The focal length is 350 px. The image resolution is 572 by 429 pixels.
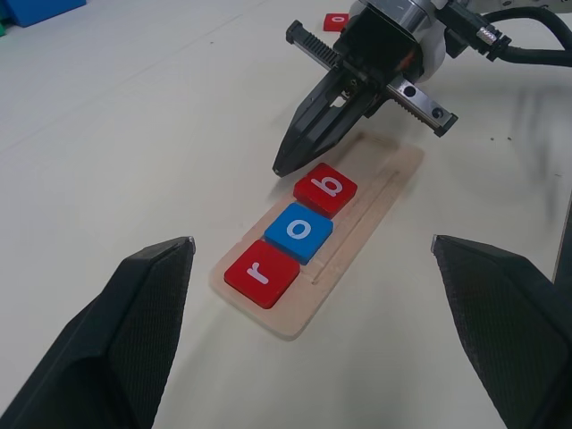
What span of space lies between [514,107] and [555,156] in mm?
66

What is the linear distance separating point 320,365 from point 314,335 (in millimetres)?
15

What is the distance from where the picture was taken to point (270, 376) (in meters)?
0.170

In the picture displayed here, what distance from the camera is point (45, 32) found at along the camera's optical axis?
518 millimetres

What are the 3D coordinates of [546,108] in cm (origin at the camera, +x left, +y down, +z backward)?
(-22.0, -9.2, -30.5)

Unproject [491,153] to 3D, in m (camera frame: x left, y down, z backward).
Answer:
(-0.153, -0.048, -0.271)

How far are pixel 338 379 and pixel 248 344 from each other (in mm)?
48

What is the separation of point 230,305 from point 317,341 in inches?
2.03

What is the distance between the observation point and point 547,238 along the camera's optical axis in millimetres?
219

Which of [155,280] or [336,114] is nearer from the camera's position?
[155,280]

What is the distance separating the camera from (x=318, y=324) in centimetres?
18.6

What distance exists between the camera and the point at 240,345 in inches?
7.16

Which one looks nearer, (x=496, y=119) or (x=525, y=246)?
(x=525, y=246)

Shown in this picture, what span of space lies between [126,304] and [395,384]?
0.139m

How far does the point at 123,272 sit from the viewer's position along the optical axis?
0.241 feet

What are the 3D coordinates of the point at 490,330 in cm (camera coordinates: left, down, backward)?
(-4.3, 2.5, -7.7)

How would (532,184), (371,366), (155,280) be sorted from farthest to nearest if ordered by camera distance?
(532,184), (371,366), (155,280)

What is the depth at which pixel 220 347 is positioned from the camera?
18.2 centimetres

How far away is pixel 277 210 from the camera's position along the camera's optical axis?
24.0cm

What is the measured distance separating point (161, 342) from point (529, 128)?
32.3cm

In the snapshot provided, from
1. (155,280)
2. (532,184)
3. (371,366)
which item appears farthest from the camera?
(532,184)

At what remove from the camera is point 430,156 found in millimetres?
270

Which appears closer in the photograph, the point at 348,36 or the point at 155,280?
the point at 155,280
